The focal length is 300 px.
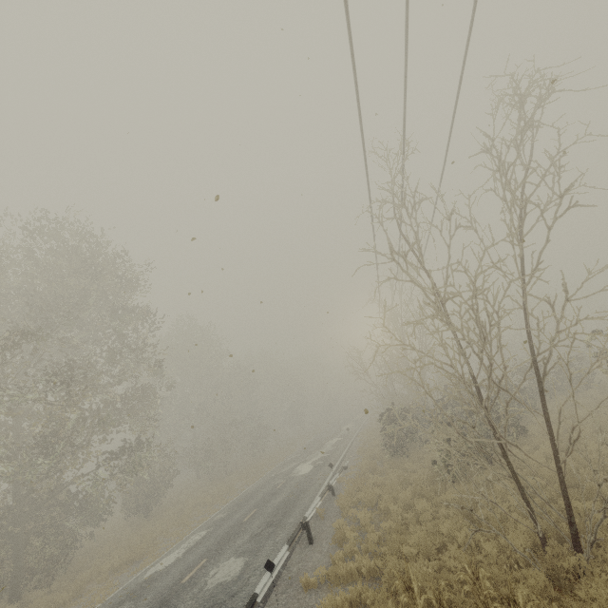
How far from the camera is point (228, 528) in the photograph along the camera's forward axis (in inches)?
595

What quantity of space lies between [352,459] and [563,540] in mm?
17051

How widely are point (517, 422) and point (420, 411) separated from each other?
852 centimetres

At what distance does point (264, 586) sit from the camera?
826cm

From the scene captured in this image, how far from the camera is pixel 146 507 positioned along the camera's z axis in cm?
2266

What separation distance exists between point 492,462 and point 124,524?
25.9 meters

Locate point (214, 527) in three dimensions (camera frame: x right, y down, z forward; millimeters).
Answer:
(-4743, 11821, 16062)

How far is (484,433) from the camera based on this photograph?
51.2ft

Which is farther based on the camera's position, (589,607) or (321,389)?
(321,389)

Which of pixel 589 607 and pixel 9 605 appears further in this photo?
pixel 9 605

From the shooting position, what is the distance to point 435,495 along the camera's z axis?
12.6m

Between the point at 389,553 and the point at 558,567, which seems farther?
the point at 389,553

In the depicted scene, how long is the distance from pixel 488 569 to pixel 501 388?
4.18 metres

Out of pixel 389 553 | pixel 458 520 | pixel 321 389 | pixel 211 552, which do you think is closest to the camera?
pixel 389 553

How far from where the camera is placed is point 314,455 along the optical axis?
1105 inches

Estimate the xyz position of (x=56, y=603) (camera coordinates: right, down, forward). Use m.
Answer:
(-10.35, 12.53, 12.71)

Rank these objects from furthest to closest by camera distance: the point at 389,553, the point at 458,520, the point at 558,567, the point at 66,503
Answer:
the point at 66,503 > the point at 458,520 > the point at 389,553 > the point at 558,567

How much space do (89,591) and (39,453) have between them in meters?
6.42

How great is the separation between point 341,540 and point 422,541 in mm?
3491

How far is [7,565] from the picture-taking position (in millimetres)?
14523

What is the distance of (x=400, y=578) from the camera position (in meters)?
5.71
